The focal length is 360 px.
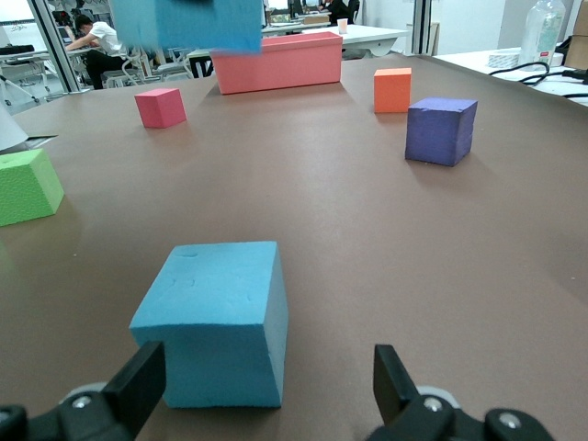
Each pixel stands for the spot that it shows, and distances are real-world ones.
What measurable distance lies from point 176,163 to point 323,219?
267mm

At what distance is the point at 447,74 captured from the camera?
863 mm

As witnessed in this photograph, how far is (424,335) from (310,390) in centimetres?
7.4

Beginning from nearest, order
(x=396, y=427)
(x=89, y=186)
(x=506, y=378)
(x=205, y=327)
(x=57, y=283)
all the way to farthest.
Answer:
(x=396, y=427)
(x=205, y=327)
(x=506, y=378)
(x=57, y=283)
(x=89, y=186)

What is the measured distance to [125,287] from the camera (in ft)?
0.890

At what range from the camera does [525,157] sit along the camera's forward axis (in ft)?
1.340

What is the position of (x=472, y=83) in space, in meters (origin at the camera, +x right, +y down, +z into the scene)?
(0.385, -0.303, 0.770)

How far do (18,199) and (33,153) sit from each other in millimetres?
57

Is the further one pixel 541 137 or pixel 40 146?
pixel 40 146

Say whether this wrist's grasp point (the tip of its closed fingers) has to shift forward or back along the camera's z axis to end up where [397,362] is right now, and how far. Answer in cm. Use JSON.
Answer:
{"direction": "back", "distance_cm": 3.4}

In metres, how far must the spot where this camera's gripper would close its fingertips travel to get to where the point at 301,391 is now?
0.037

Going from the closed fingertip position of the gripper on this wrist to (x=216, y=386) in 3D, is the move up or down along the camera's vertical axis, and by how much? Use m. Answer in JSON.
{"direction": "down", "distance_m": 0.019}

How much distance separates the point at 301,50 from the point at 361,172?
55.8 cm

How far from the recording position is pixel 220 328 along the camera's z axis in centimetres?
14.9

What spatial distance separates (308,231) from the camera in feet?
1.032

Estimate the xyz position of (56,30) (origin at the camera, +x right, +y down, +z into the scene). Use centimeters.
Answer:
(-76.2, -60.8, 111.9)

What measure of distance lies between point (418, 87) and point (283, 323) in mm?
726

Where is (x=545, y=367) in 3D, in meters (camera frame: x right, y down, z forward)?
(0.128, 0.075, 0.181)

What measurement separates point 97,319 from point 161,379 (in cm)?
12.8

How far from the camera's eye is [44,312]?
25.4cm

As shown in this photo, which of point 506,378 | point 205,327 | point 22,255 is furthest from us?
point 22,255

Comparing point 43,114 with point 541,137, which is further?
point 43,114

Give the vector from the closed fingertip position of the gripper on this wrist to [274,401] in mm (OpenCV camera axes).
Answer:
(0, 29, 10)

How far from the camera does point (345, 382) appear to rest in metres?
0.185

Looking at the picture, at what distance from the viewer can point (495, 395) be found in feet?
0.562

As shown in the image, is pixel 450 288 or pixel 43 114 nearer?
pixel 450 288

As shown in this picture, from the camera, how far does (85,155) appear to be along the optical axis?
573 millimetres
